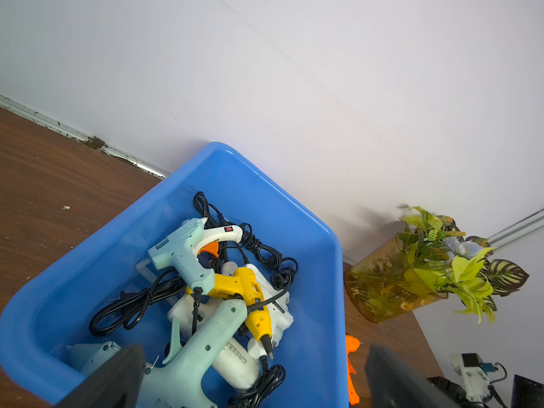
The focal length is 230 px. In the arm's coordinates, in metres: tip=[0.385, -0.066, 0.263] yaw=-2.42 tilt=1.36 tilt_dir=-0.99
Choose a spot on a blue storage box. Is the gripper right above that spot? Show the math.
Blue storage box: pixel (46, 315)
Spot straight below the gripper: below the picture
Error right in the picture ≈ -0.092 m
Error up in the picture ≈ 0.047 m
Picture right, in the arm's axes = (cos(yaw), sin(yaw)) = (cos(-2.42), sin(-2.42)) = (-0.751, -0.661)
Picture up, in the arm's axes = (-sin(yaw), cos(yaw)) = (0.661, -0.751)
Move = error right × picture right + error up × picture up = -0.092 × (-0.751, -0.661) + 0.047 × (0.661, -0.751) = (0.100, 0.026) m
New position = tip + move = (0.385, -0.066) + (0.100, 0.026) = (0.485, -0.040) m
Distance to move = √(0.100² + 0.026²) = 0.103 m
Lined up (within 0.02 m)? 0.103 ≥ 0.02, so no
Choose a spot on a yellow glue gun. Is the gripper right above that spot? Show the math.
Yellow glue gun: pixel (241, 283)
Spot straight below the gripper: below the picture
Error right in the picture ≈ 0.094 m
Error up in the picture ≈ 0.156 m
Picture right, in the arm's axes = (cos(yaw), sin(yaw)) = (cos(-2.42), sin(-2.42)) = (-0.751, -0.661)
Picture up, in the arm's axes = (-sin(yaw), cos(yaw)) = (0.661, -0.751)
Move = error right × picture right + error up × picture up = 0.094 × (-0.751, -0.661) + 0.156 × (0.661, -0.751) = (0.033, -0.179) m
New position = tip + move = (0.385, -0.066) + (0.033, -0.179) = (0.418, -0.245) m
Distance to move = √(0.033² + (-0.179)²) = 0.182 m
Lined up (within 0.02 m)? 0.182 ≥ 0.02, so no
